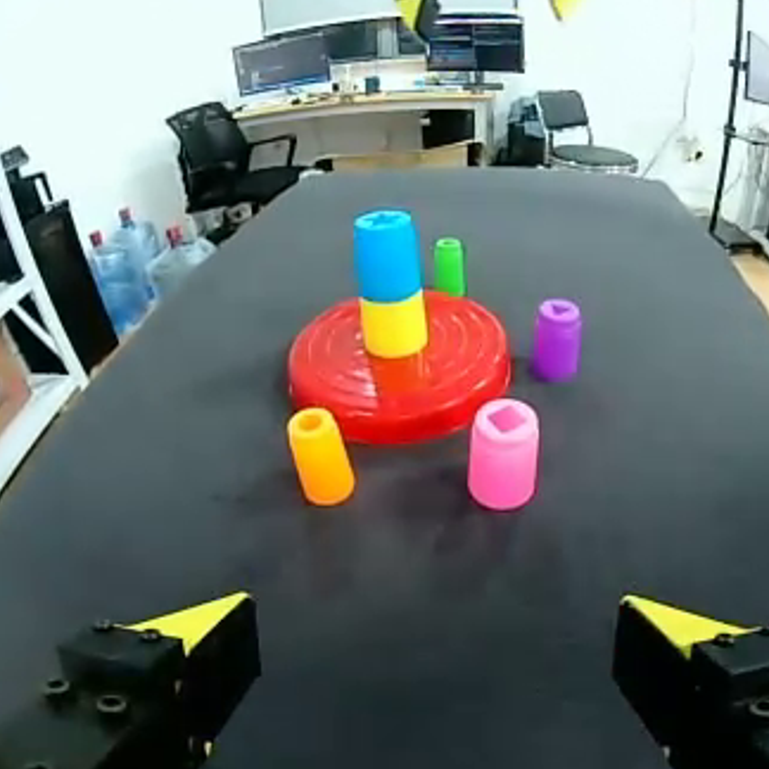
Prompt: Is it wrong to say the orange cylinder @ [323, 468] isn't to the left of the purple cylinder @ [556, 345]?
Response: yes

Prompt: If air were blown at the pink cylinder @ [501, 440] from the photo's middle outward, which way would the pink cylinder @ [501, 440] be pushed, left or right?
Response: right

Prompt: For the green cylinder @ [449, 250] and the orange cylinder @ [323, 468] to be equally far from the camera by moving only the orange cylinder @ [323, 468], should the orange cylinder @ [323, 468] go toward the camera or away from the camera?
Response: away from the camera

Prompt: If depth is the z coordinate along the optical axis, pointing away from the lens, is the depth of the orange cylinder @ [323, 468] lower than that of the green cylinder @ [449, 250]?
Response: yes

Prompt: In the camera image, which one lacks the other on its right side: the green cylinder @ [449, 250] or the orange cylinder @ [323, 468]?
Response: the green cylinder

